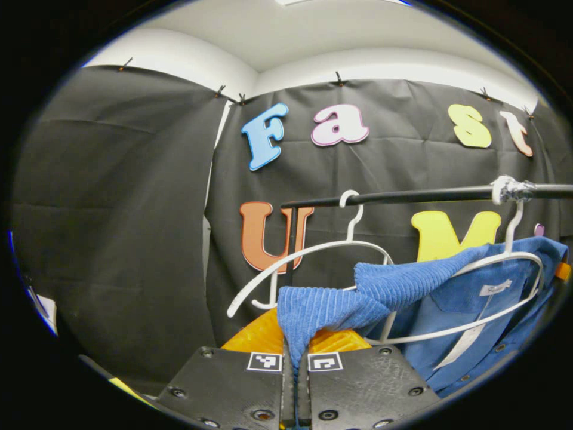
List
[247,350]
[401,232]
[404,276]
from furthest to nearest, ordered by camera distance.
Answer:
[401,232], [404,276], [247,350]

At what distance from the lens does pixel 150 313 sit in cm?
49.7

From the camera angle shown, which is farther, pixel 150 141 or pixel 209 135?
pixel 209 135

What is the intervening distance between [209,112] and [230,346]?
102.4 centimetres

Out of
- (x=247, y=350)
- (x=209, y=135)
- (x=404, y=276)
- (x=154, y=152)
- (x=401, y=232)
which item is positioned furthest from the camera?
(x=209, y=135)

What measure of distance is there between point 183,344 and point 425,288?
2.975 feet

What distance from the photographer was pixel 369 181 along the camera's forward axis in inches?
22.12

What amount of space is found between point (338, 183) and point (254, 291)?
544 millimetres

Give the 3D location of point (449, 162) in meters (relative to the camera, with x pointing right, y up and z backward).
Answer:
(0.535, 0.205, -0.436)

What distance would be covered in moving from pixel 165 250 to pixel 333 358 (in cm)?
73.1

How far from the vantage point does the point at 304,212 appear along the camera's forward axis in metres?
0.634

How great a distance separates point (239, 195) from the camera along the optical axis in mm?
763

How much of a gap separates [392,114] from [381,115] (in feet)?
0.143

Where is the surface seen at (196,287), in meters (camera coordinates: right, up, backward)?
(-0.374, -0.334, -0.672)

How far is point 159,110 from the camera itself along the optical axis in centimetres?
57.3

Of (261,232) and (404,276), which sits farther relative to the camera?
(261,232)

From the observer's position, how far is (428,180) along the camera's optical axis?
46.8cm

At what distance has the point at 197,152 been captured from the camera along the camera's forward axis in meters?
0.735

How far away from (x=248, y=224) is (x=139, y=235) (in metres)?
0.430

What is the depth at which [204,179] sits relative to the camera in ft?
2.483

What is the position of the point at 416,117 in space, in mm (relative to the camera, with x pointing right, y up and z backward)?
(476, 420, -497)

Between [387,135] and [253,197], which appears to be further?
[253,197]

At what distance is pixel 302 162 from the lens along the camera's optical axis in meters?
0.671
